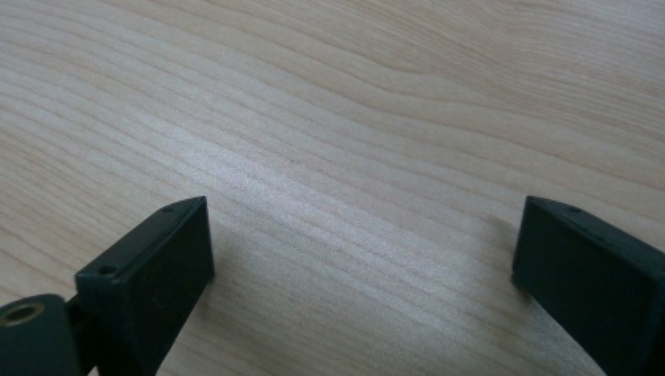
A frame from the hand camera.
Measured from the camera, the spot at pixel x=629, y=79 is 12 cm away.
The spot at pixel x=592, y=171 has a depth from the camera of 11 cm.
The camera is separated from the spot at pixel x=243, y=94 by 12 cm.
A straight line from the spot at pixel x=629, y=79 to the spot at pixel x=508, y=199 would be 7 cm long.
